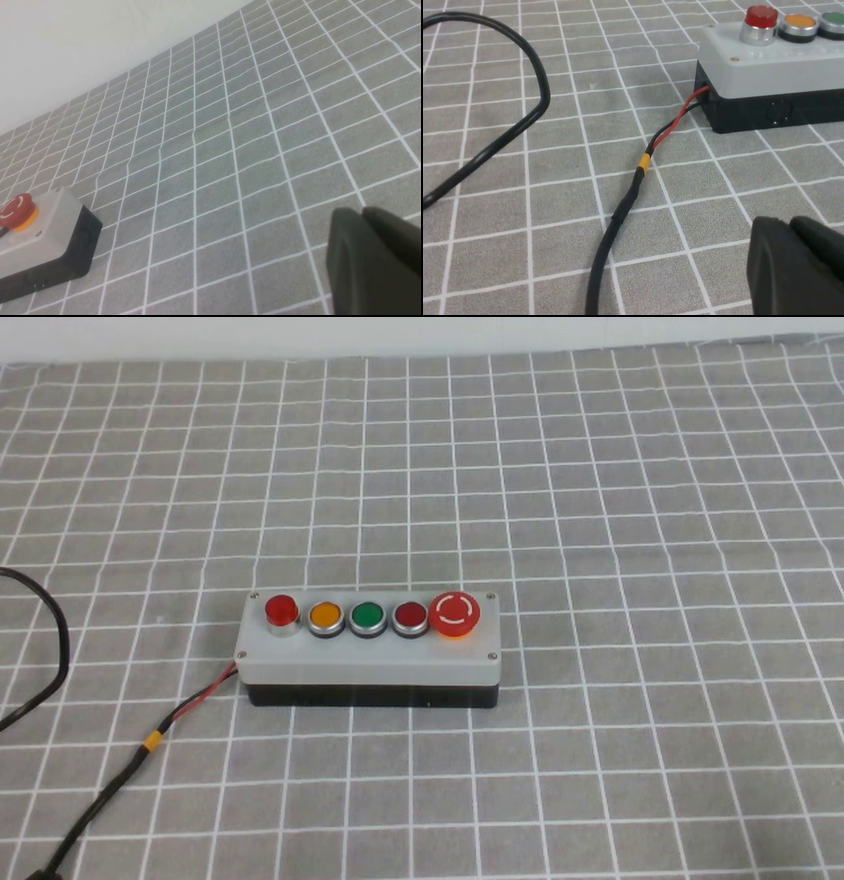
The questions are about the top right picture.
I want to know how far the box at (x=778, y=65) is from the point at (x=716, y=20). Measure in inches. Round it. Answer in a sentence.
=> In the real scene, the box at (x=778, y=65) and the point at (x=716, y=20) are separated by 9 inches, point to point.
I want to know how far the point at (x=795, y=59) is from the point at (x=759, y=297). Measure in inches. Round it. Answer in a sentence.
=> In the real scene, the point at (x=795, y=59) and the point at (x=759, y=297) are separated by 10 inches, point to point.
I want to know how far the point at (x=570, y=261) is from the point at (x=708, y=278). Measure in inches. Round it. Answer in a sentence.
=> In the real scene, the point at (x=570, y=261) and the point at (x=708, y=278) are separated by 3 inches, point to point.
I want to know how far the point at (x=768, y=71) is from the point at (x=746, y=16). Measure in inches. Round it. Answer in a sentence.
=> In the real scene, the point at (x=768, y=71) and the point at (x=746, y=16) are separated by 2 inches, point to point.
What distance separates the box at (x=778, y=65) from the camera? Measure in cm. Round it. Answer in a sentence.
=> The distance from the camera to the box at (x=778, y=65) is 30 centimetres.
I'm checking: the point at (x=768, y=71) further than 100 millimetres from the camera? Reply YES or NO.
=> YES.
